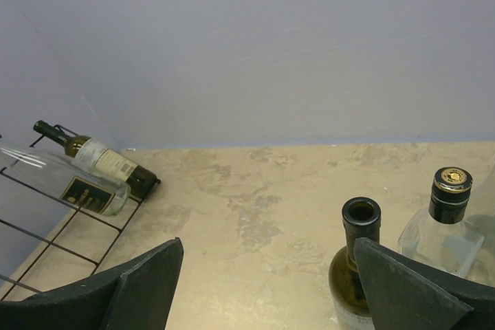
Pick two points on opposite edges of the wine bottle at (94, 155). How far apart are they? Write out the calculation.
Actual size: about 6.2 cm
Opposite edges: (89, 166), (102, 143)
Apparent size = sqrt((102 - 89)^2 + (166 - 143)^2) = 26 px
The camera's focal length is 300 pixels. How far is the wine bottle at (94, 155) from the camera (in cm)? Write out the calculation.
Distance = focal length * actual size / apparent size = 300 * 6.2 / 26 = 71.5 cm
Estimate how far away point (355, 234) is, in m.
0.232
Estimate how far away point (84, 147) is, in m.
0.696
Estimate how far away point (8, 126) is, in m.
0.719
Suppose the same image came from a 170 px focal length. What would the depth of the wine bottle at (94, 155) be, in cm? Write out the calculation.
Distance = focal length * actual size / apparent size = 170 * 6.2 / 26 = 40.5 cm
